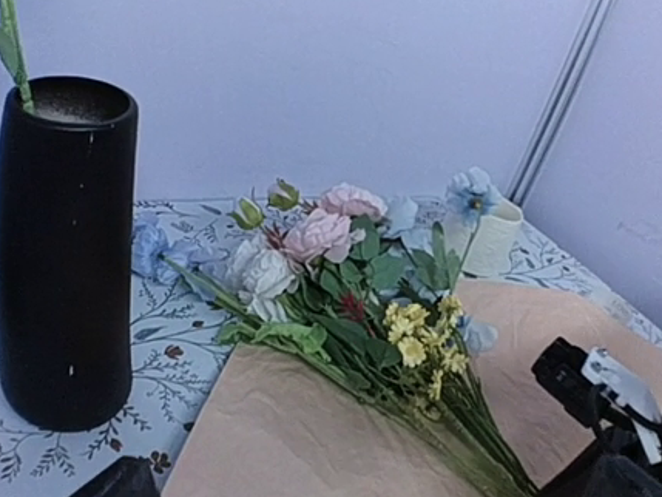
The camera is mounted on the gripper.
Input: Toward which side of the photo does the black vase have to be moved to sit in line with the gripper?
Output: Right
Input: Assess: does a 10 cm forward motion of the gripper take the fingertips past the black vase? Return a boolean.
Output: False
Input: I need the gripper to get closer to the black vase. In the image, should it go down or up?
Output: Up
